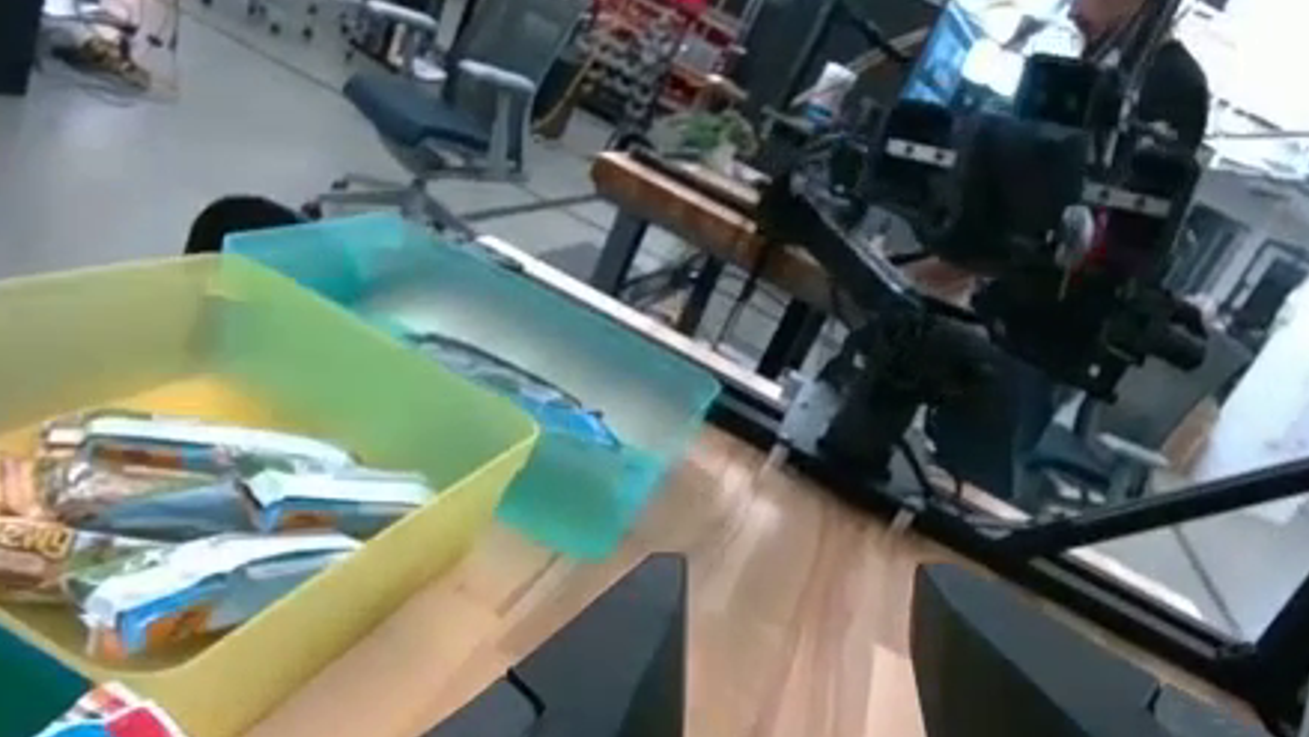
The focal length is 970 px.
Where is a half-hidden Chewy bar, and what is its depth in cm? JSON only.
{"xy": [13, 556], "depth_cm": 31.1}
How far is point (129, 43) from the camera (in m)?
3.57
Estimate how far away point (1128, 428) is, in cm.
342.8
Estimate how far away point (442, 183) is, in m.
3.74
